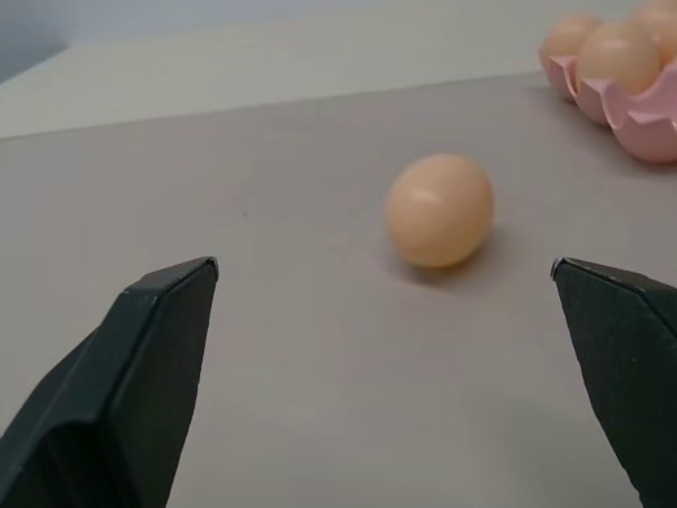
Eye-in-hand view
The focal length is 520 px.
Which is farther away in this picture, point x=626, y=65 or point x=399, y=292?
point x=626, y=65
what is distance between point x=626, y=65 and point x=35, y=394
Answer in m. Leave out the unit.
0.287
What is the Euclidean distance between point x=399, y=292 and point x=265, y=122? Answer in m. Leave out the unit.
0.209
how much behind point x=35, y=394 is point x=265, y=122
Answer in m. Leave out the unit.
0.287
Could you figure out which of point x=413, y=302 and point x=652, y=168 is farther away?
point x=652, y=168
